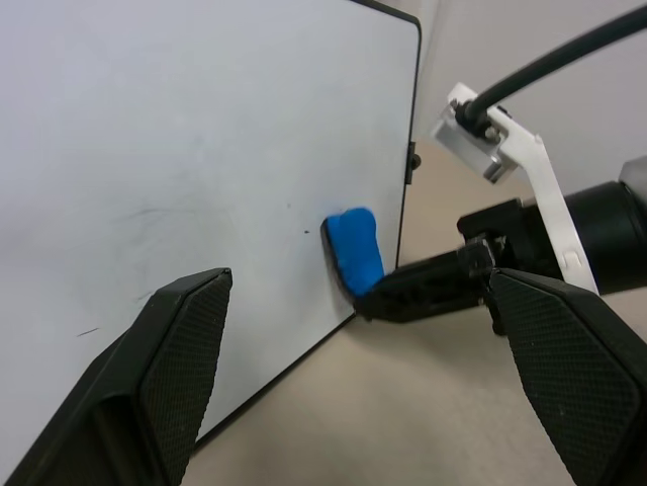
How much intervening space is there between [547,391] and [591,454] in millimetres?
14

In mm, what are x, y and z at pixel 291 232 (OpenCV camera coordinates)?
(-17, -6, 209)

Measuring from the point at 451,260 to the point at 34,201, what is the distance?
165mm

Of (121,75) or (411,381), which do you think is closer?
(121,75)

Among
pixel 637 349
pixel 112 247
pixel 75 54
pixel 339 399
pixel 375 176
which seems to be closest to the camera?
pixel 637 349

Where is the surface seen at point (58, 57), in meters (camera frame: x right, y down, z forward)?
(-0.073, -0.052, 0.108)

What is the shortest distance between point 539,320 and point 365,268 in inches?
5.75

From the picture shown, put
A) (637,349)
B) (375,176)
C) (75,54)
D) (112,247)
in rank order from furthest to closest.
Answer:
(375,176), (112,247), (75,54), (637,349)

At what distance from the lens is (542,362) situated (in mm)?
81

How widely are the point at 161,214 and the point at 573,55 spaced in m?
0.152

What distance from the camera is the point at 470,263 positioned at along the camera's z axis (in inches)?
6.89

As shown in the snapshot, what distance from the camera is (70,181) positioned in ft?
0.386

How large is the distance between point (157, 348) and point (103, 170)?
84 millimetres

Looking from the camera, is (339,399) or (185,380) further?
(339,399)

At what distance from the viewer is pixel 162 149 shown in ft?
0.456

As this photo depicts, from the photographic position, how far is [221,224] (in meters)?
0.169

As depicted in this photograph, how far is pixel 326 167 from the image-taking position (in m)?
0.222

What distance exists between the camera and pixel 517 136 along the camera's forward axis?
161mm

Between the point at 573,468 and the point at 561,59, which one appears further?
the point at 561,59

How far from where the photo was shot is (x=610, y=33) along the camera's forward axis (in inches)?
4.86

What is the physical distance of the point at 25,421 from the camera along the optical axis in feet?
0.403

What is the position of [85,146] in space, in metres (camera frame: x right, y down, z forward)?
(-0.072, -0.030, 0.119)
